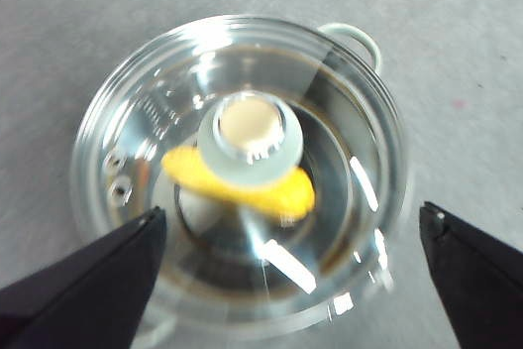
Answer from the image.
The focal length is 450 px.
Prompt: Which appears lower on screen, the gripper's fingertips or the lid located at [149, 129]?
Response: The gripper's fingertips.

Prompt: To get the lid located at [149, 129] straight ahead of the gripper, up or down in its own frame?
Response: Down.

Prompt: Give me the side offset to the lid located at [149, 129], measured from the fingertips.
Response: Left by 5 inches.

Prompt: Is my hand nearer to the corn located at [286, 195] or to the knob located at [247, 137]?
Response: The knob.

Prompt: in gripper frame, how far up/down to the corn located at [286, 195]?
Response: Down by 4 inches.

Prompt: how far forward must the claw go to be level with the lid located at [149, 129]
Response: ~9 inches.

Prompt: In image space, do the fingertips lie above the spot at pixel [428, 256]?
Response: Yes.

